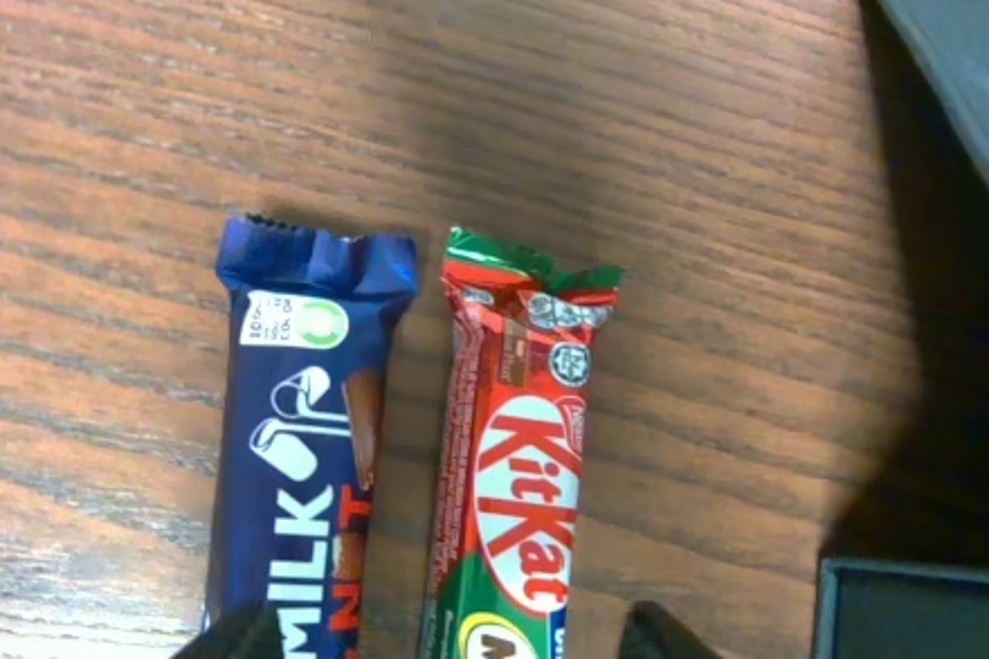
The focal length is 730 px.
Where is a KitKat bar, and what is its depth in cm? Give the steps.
Pixel: (531, 311)
Edge pixels: (436, 506), (574, 525)
Apparent span = sqrt((574 - 436)^2 + (525 - 506)^2) = 139 px
Physical span ≈ 2.8 cm
Depth = focal length * physical span / apparent span = 730 * 2.8 / 139 = 14.7 cm
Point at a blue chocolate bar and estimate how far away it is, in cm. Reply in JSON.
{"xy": [320, 286], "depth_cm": 14.5}
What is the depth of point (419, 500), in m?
0.156
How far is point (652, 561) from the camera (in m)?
0.165
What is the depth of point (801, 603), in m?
0.171
